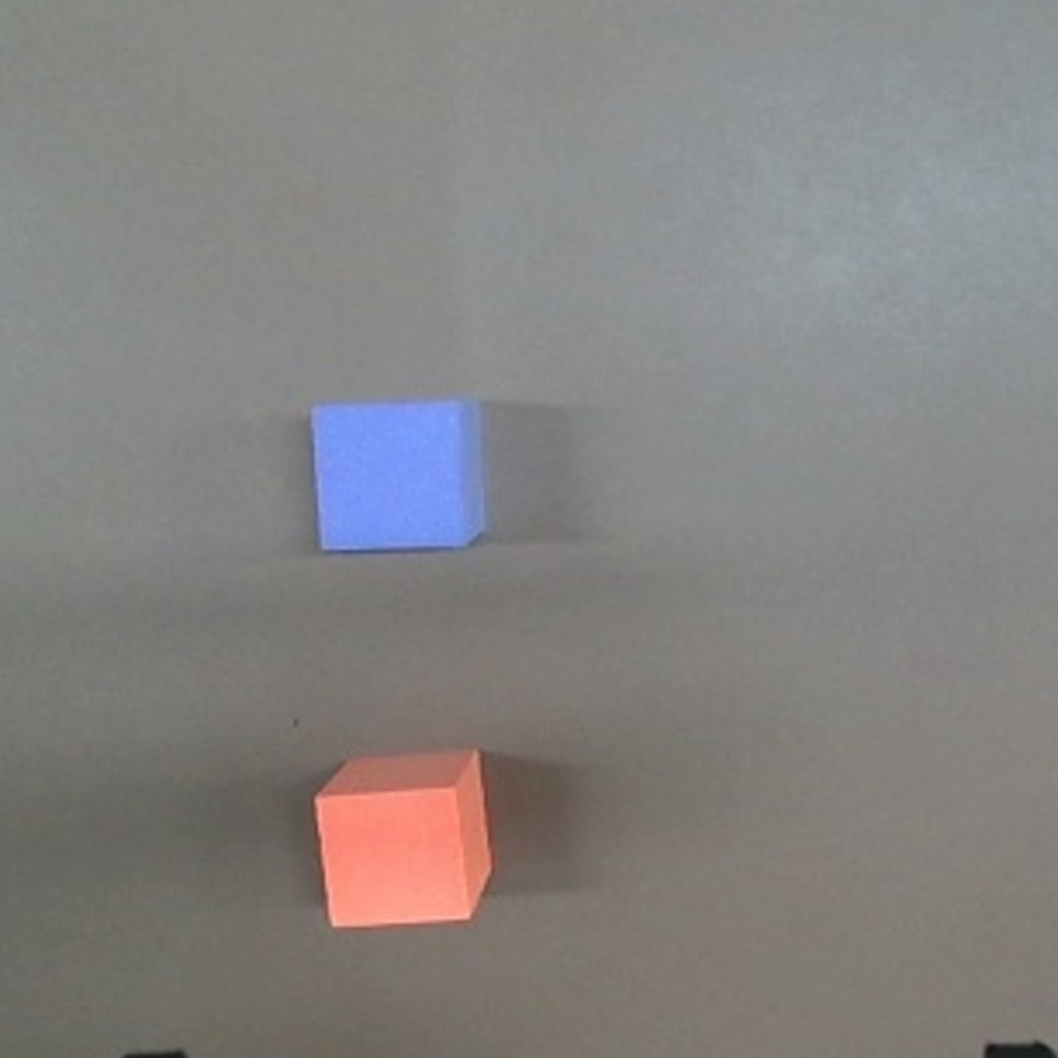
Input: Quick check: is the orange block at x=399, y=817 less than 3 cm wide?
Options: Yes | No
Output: No
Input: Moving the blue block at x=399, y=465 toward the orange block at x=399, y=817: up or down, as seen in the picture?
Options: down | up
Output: down
